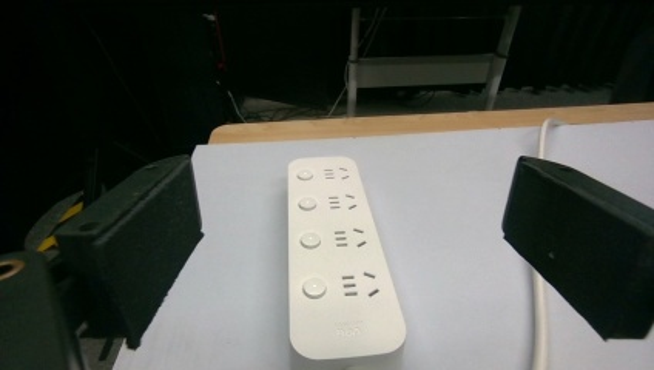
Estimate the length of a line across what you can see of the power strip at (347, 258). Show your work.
Real size: about 6.6 cm
Edge pixels: (289, 258), (384, 258)
Apparent size = 384 - 289 = 95 px
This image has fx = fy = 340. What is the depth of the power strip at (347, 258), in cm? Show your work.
Distance from the camera = focal length * real size / apparent size = 340 * 6.6 / 95 = 23.6 cm
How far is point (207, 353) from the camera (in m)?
0.207
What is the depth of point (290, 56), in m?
1.793
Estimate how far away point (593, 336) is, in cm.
21.3
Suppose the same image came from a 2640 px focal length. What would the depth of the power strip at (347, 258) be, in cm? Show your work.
Distance from the camera = focal length * real size / apparent size = 2640 * 6.6 / 95 = 183.4 cm
